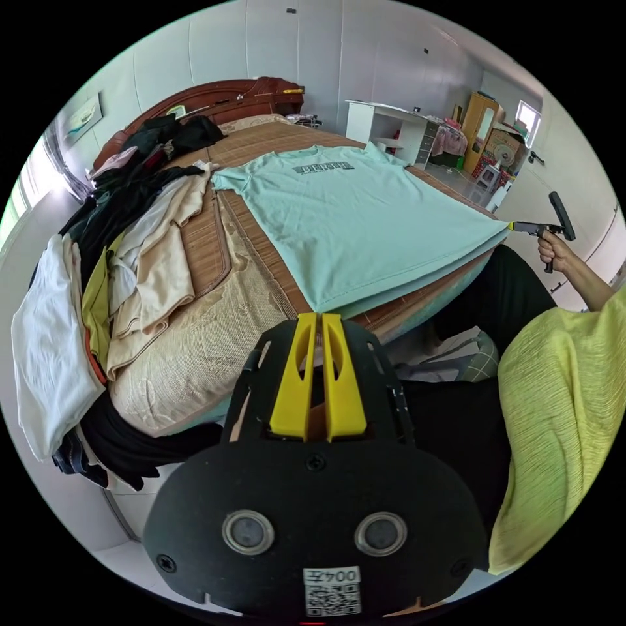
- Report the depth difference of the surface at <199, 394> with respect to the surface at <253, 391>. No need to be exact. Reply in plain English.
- 11 centimeters farther.
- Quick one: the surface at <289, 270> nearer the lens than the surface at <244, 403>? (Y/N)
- N
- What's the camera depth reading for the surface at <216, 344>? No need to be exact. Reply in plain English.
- Depth: 18 centimeters.
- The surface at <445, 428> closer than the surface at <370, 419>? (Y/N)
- N
